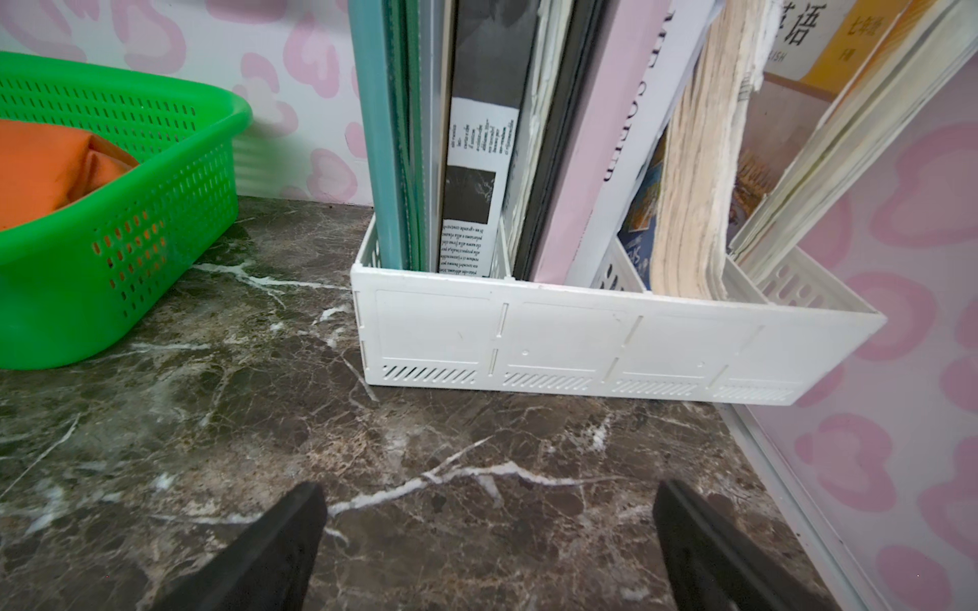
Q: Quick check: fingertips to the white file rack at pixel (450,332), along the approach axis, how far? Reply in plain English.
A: In the pointing direction, the distance still to close between the jaws and the white file rack at pixel (450,332) is 11.3cm.
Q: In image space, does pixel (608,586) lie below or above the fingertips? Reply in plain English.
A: Pixel (608,586) appears below the fingertips in the frame.
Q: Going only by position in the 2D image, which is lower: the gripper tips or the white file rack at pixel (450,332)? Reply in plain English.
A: The gripper tips are lower in the 2D image.
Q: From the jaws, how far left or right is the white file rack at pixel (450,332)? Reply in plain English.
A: Compared with the fingertips, the white file rack at pixel (450,332) sits off to the side by 2.3cm left.
